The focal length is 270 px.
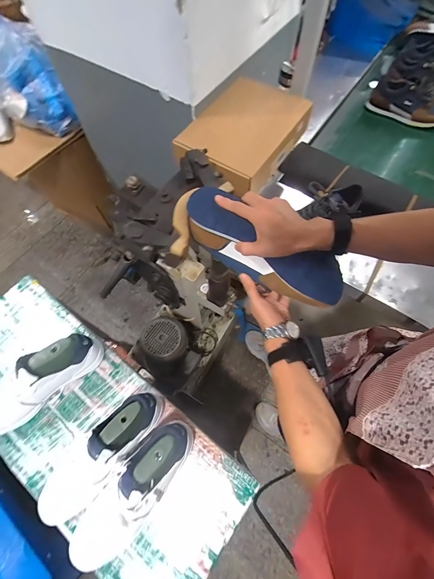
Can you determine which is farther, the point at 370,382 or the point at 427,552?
the point at 370,382

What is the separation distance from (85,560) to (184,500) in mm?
202

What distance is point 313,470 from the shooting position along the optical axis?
0.33 meters

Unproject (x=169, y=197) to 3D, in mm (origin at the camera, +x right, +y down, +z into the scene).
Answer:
(-91, -177, 528)

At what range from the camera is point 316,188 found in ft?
2.50

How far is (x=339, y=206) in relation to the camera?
0.74m

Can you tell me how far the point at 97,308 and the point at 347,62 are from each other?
164.6cm

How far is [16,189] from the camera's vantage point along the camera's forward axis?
1.81m

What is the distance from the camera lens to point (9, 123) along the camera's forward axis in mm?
1156

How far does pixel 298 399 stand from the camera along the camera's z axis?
1.306 feet

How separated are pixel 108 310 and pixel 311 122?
4.372 ft

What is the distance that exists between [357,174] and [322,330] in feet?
1.73

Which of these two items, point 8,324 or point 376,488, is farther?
point 8,324

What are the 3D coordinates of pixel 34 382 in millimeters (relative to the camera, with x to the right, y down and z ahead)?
(-389, 198, 584)

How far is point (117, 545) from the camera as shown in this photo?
0.55 meters

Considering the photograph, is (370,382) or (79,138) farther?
(79,138)

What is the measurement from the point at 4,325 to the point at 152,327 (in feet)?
1.39

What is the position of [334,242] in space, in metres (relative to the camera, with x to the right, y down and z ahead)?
(0.174, -0.070, 0.407)

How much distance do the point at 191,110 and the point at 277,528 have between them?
1555 mm

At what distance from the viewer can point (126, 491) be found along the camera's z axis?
0.49 m

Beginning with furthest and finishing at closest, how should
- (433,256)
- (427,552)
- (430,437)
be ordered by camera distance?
(433,256), (430,437), (427,552)

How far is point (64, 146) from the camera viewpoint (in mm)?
1185

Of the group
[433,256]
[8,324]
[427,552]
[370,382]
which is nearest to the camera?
[427,552]
